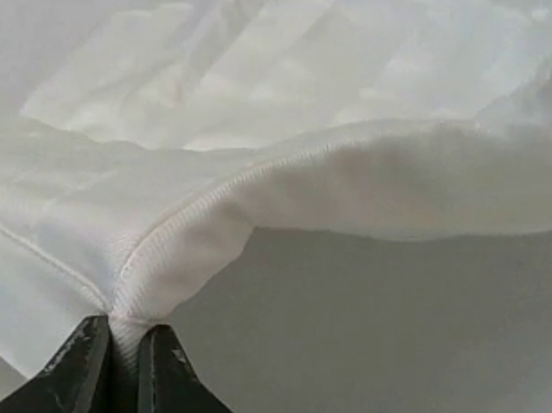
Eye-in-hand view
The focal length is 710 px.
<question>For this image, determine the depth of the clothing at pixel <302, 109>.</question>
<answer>42.2 cm</answer>
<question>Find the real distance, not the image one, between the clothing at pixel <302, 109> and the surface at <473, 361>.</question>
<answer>16.9 cm</answer>
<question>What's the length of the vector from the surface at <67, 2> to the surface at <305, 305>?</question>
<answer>40.4 cm</answer>
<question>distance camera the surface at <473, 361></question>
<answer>34.6 cm</answer>
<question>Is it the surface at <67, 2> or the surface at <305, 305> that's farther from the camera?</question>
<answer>The surface at <67, 2></answer>
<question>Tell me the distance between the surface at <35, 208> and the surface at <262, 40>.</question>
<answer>32.3 cm</answer>
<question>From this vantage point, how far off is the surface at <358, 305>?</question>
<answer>38.3 cm</answer>
